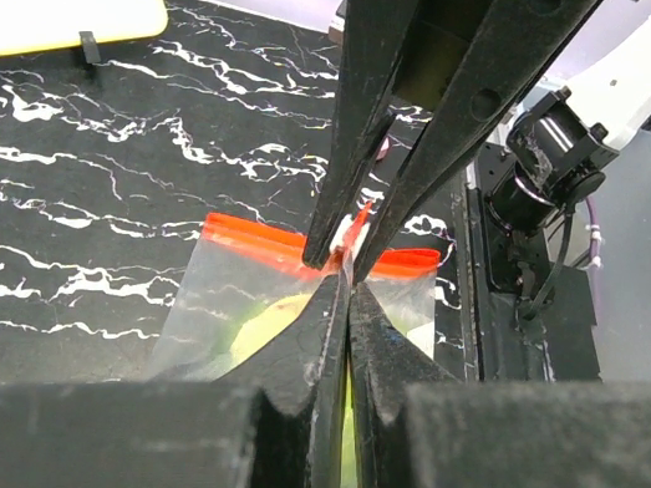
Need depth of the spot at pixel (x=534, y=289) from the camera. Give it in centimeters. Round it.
It's about 51 centimeters away.
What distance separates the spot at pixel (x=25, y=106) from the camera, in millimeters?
Estimated at 496 millimeters.
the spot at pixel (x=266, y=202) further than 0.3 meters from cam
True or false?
true
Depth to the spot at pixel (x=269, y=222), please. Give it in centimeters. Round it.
Roughly 49 centimeters.
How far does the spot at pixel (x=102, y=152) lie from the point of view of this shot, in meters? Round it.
About 0.49 meters.
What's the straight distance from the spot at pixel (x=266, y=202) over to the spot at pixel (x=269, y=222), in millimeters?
About 22 millimeters, straight-line.
